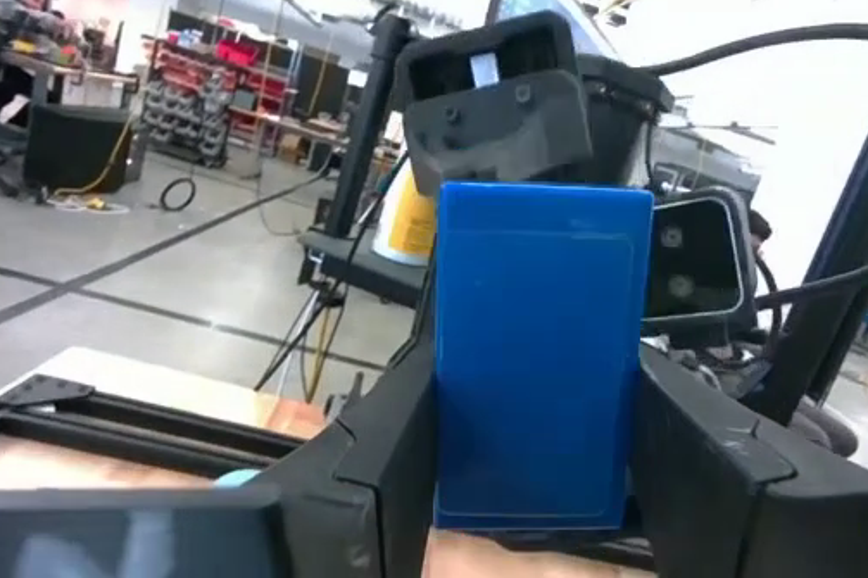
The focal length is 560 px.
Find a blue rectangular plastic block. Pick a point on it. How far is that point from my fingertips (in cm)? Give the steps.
Where the fingertips would meet: pixel (531, 370), depth ≈ 11.0 cm
Blue rectangular plastic block: pixel (540, 244), depth ≈ 8.9 cm
Forward = object depth − fingertip depth = 8.9 − 11.0 = -2.1 cm
Right of the fingertips ≈ 0.0 cm
Down from the fingertips ≈ -2.4 cm
Total distance = √(forward² + right² + down²) = √((-2.1)² + 0.0² + (-2.4)²) = 3.2 cm
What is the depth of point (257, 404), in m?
0.652
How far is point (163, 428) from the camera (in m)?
0.564
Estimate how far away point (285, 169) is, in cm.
506.3
